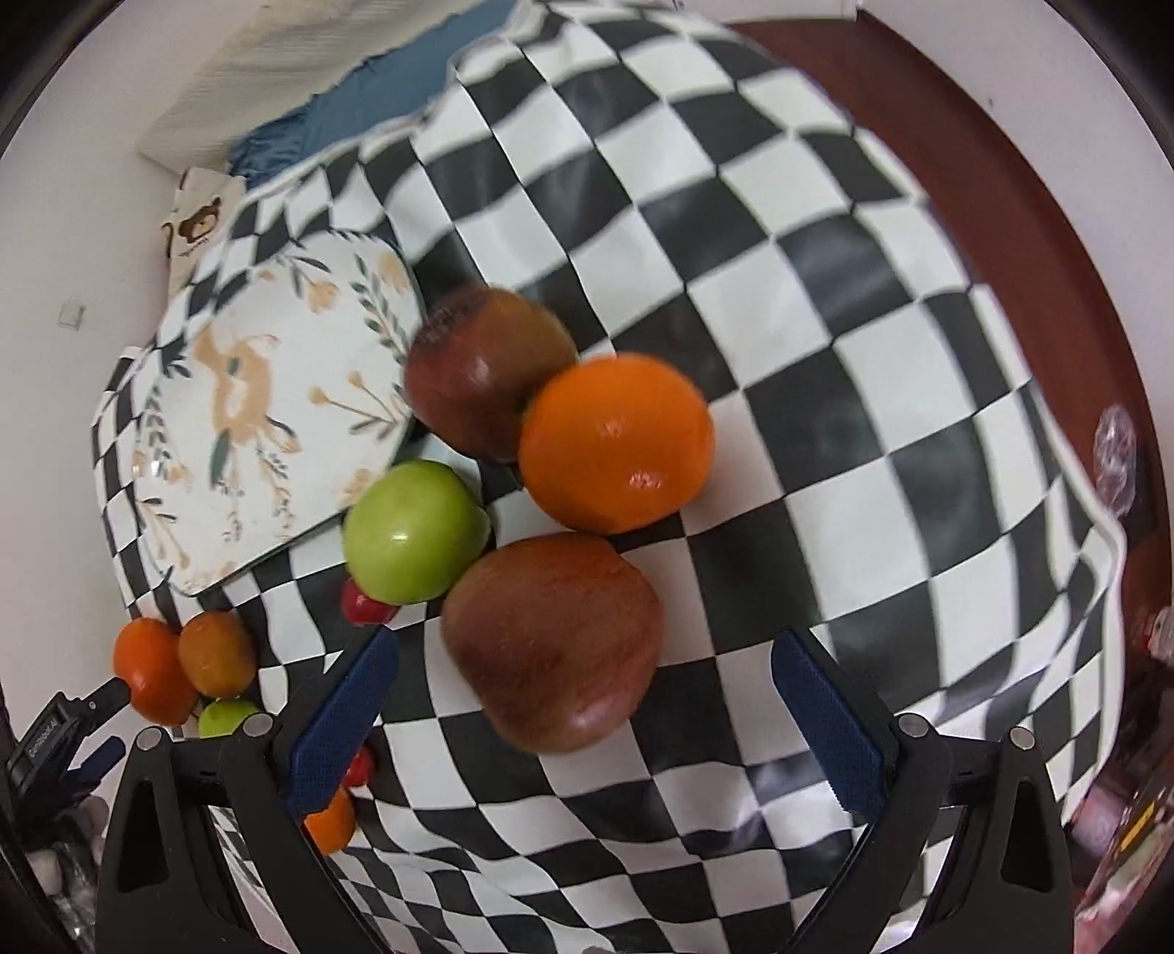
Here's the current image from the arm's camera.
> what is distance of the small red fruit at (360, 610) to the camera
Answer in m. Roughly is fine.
about 0.18m
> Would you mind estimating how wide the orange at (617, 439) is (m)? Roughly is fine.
about 0.06m
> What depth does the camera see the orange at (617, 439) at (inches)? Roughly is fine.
about 5in
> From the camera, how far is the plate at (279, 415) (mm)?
about 210mm
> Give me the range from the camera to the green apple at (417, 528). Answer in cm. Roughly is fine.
about 15cm
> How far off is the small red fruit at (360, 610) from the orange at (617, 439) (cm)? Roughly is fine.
about 14cm
